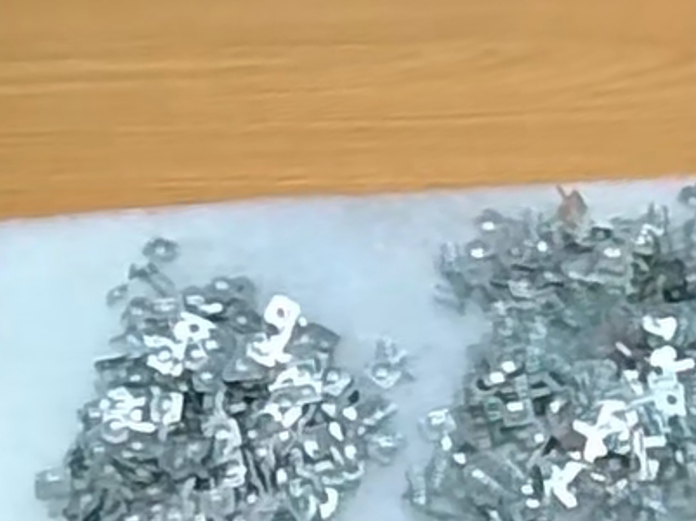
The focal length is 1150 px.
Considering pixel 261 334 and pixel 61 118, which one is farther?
pixel 61 118

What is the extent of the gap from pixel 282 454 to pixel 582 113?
18.6 cm

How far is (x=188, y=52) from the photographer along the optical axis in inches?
17.97

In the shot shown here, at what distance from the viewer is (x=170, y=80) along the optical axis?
0.45m

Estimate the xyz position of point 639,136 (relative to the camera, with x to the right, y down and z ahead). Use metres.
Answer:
(0.109, -0.046, 0.424)

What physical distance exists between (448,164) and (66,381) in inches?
6.06

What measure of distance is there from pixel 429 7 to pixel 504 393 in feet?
0.63

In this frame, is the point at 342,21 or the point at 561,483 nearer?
the point at 561,483

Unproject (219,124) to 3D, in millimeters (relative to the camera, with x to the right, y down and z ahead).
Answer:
(-48, -51, 429)

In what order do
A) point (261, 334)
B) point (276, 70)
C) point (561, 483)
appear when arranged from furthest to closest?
point (276, 70) > point (261, 334) > point (561, 483)

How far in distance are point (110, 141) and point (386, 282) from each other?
12.2cm

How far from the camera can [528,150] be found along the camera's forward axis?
1.368 ft

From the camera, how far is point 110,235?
1.254ft

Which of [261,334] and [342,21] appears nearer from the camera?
[261,334]

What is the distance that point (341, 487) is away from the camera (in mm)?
324

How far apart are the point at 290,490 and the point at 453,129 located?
6.39 inches

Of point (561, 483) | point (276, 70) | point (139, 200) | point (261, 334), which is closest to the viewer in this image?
point (561, 483)

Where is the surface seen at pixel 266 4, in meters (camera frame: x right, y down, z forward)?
(-0.033, -0.105, 0.473)

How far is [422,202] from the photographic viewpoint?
1.289 ft

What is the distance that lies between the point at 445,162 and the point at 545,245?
2.34 inches

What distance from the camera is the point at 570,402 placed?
32.9cm

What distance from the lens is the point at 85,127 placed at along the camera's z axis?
426 millimetres

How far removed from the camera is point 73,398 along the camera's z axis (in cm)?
34.2
